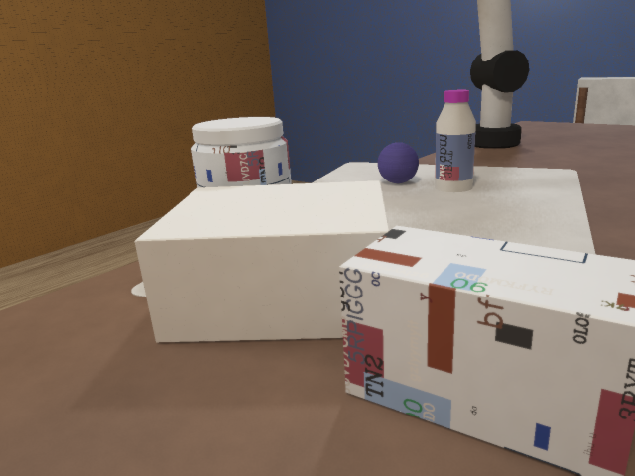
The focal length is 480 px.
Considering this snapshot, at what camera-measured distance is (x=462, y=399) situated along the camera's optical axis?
220 millimetres

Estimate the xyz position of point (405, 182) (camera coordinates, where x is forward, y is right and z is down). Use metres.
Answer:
(0.675, 0.124, -0.077)

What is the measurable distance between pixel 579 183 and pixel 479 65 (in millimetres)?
349

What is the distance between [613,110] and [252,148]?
1.582m

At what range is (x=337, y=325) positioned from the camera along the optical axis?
12.18 inches

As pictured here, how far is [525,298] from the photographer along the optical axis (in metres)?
0.192

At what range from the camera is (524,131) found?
1.030m

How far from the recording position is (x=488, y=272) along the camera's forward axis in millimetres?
217

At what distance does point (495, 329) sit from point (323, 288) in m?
0.123

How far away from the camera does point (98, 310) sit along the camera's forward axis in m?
0.376

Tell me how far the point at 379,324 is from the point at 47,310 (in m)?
0.280

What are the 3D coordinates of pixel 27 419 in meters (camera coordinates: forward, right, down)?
(0.264, -0.153, 0.096)

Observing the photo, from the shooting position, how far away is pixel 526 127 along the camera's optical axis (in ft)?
3.542

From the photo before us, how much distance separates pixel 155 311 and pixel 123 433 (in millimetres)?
85

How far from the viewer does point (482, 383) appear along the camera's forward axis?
0.695 ft

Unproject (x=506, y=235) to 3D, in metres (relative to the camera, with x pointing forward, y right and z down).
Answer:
(0.463, 0.184, -0.002)

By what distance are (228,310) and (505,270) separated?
173 millimetres

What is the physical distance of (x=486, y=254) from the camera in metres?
0.236
